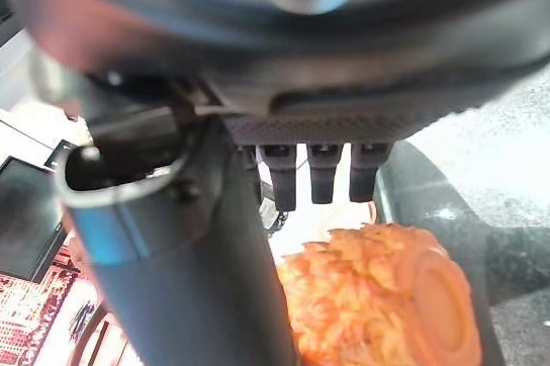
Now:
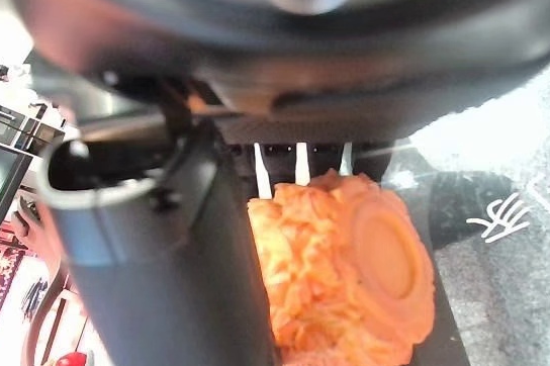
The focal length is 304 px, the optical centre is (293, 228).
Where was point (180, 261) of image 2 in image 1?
on the gripper
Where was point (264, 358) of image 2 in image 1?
on the gripper
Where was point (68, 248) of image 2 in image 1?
on the gripper
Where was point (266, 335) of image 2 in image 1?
on the gripper
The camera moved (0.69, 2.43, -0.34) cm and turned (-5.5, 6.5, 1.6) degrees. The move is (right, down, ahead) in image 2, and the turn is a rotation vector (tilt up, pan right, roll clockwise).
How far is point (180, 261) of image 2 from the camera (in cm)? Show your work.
Match in image 1: it moves with the camera, so can't triangulate
Depth by eye ≈ 4.2 cm
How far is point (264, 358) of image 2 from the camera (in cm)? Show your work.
Match in image 1: it moves with the camera, so can't triangulate
Depth by eye ≈ 6.1 cm
